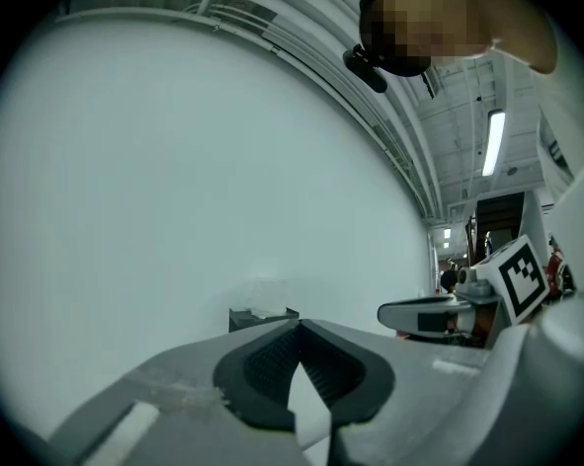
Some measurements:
Of the two, the spot at (309,158) and the spot at (239,232), the farther is the spot at (309,158).
Of the spot at (366,130) and the spot at (211,145), the more remote from the camera is the spot at (366,130).
From the viewpoint of this photo, the spot at (271,292) is 13.4 inches away.
Weighing the spot at (390,168) against the spot at (191,282) for camera distance, the nearer is the spot at (191,282).
The distance of the spot at (309,158) from the spot at (271,292) is about 23.8 inches.
